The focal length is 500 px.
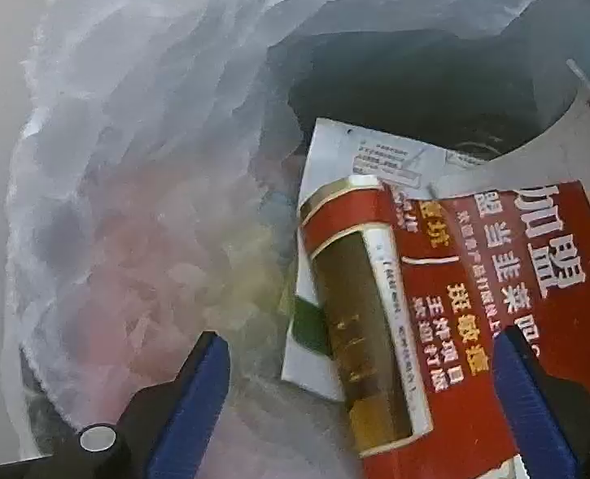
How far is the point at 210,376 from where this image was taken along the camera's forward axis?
0.101m

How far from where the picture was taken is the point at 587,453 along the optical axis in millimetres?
66

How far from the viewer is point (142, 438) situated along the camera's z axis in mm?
78

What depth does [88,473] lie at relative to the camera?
0.219 ft

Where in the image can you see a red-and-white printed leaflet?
(535, 294)

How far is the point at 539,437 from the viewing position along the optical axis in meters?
0.079

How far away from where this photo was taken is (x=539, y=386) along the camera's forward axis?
84mm

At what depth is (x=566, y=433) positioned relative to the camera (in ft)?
0.233

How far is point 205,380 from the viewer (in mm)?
98
